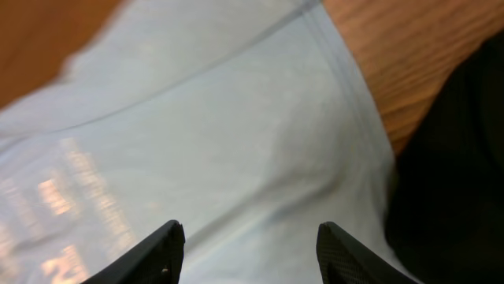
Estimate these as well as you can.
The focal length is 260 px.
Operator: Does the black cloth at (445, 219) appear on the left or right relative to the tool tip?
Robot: Right
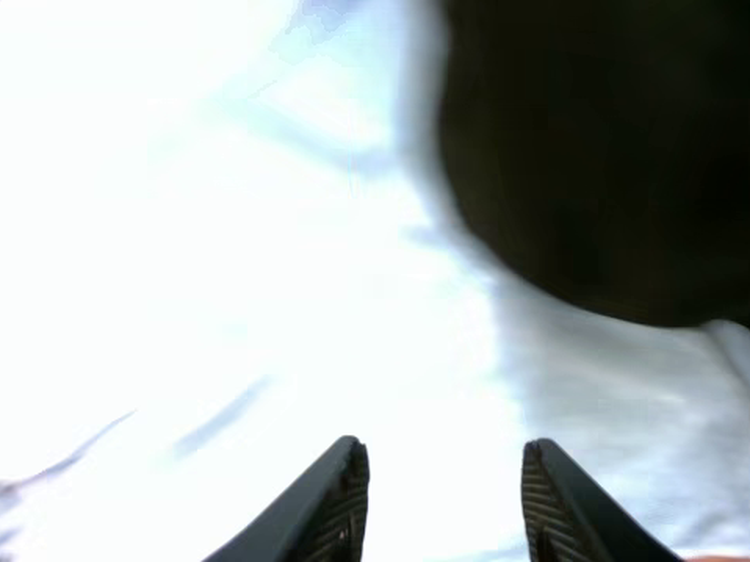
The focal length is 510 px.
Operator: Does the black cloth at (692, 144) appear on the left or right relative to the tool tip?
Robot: Right
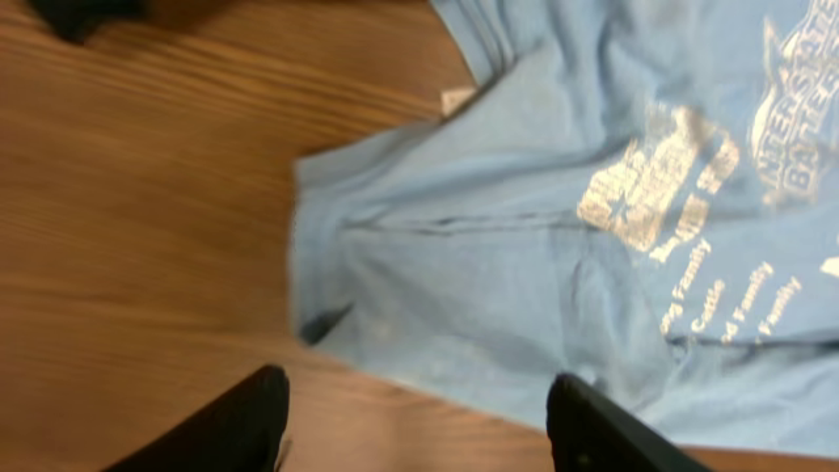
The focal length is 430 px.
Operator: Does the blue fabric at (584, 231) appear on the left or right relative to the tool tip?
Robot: Right
